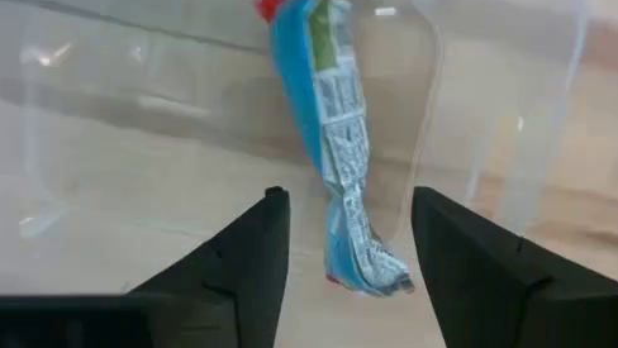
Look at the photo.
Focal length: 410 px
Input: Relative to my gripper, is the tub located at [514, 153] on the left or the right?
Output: right
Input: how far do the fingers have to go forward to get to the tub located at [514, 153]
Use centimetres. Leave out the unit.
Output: 7.7
